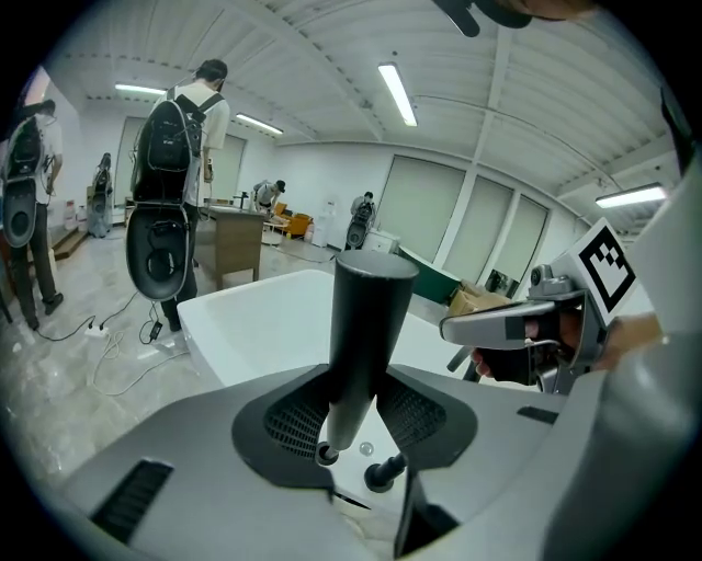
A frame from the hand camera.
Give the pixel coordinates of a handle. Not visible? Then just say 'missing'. (366, 329)
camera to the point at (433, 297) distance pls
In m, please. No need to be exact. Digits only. 2.8
